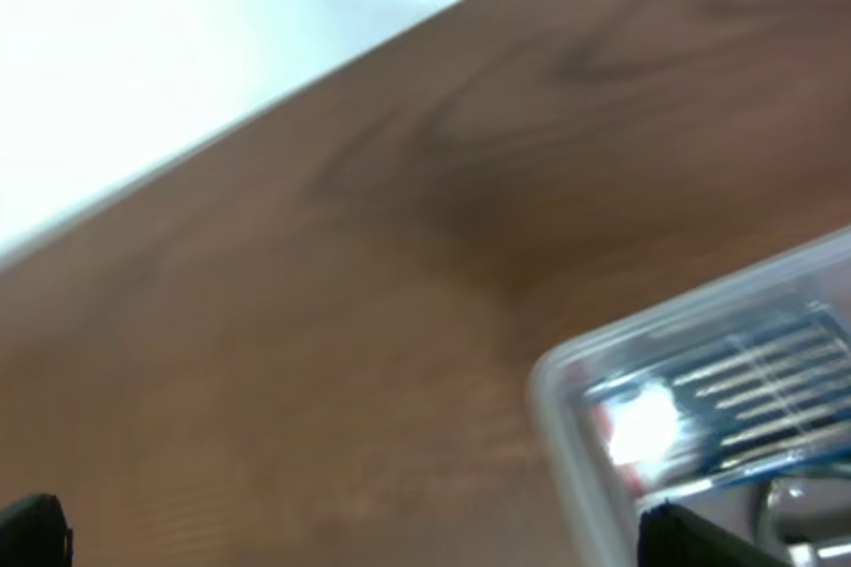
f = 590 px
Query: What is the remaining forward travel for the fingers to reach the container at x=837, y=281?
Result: 219 millimeters
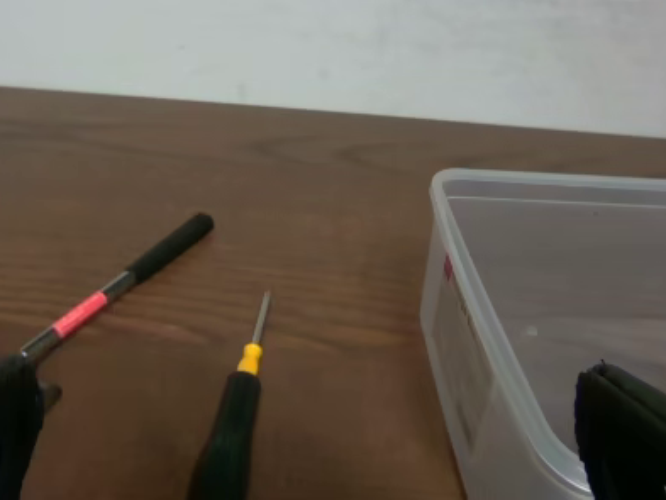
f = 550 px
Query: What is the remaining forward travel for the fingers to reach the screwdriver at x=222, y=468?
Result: 96 millimeters
